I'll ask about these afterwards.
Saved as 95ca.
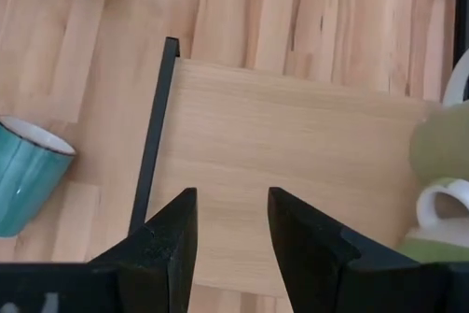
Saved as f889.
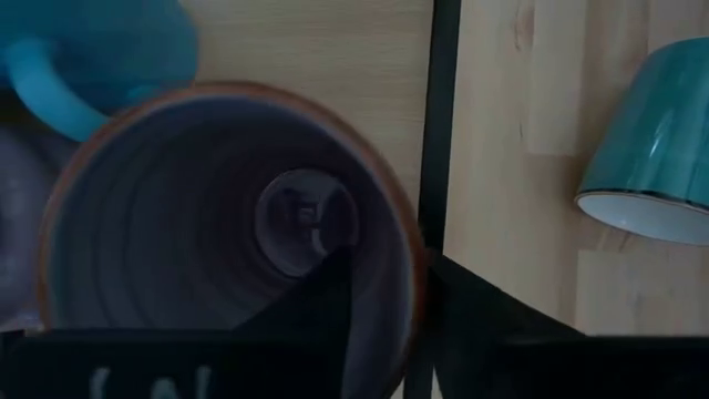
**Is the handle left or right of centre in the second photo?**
Left

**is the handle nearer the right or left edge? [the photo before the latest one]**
Right

